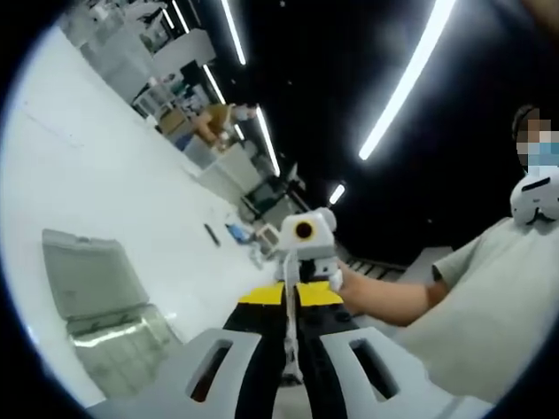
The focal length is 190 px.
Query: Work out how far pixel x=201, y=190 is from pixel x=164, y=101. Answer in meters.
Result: 2.17 metres
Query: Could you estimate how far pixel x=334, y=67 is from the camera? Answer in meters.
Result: 2.20 metres
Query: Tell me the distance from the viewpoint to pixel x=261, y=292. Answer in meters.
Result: 0.10 metres
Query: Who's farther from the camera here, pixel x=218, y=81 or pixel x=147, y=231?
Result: pixel x=218, y=81
